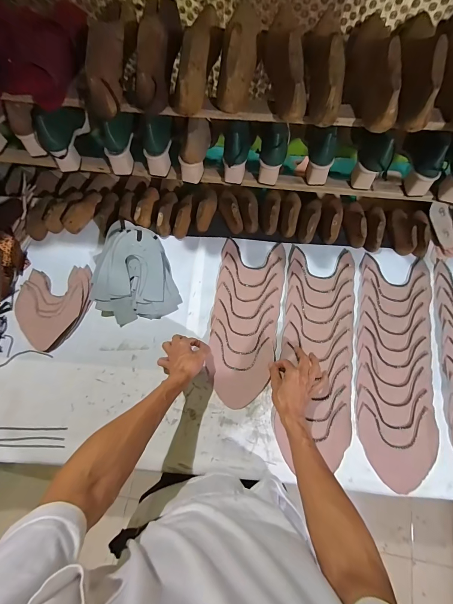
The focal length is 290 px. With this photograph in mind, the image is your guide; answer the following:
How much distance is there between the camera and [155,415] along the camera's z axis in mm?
467

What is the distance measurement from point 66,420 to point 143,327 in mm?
271

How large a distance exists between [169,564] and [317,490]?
24.3 centimetres

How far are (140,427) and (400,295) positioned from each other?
2.208 ft

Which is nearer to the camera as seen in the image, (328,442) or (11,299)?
(328,442)

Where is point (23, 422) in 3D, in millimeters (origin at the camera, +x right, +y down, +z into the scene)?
(-470, 279, 668)

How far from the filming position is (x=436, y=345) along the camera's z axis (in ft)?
2.242

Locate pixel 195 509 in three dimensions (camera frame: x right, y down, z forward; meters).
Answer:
(-0.043, 0.295, 0.412)

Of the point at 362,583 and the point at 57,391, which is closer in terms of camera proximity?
the point at 362,583

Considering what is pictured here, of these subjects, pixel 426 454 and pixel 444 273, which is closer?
pixel 426 454

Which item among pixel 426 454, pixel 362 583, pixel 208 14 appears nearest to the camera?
pixel 362 583

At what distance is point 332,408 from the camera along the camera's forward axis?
2.153ft

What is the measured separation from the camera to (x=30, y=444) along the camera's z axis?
2.139ft

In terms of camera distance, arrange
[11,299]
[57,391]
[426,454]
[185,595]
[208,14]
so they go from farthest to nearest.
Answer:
1. [11,299]
2. [57,391]
3. [426,454]
4. [208,14]
5. [185,595]

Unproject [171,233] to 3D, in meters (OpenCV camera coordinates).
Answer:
(-0.153, -0.190, 0.803)

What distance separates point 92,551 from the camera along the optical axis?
18.78 inches

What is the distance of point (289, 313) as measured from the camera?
0.725m

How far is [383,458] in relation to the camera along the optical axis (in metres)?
0.639

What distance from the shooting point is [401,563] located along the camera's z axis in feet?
3.895

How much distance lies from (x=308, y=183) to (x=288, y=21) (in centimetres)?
30.0

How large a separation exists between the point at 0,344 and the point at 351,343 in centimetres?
87.4

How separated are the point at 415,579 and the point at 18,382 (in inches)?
64.64

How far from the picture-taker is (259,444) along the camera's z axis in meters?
0.640
